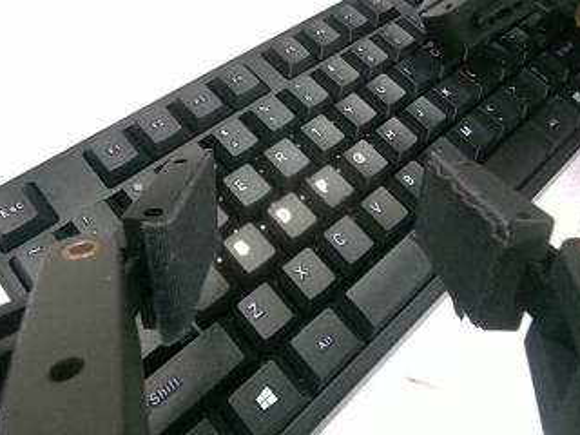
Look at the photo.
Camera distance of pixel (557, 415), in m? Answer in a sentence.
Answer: Pixel (557, 415) appears at a camera distance of 0.061 m.
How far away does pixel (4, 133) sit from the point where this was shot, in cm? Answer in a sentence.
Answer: The range from the camera to pixel (4, 133) is 16.4 cm.
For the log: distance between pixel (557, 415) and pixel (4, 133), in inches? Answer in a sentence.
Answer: The segment joining pixel (557, 415) and pixel (4, 133) has a length of 8.0 in.
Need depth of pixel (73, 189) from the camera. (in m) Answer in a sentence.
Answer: Pixel (73, 189) has a depth from the camera of 0.137 m.
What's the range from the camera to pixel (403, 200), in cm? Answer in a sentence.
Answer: The camera is separated from pixel (403, 200) by 14.6 cm.
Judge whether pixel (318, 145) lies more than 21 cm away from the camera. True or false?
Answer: false
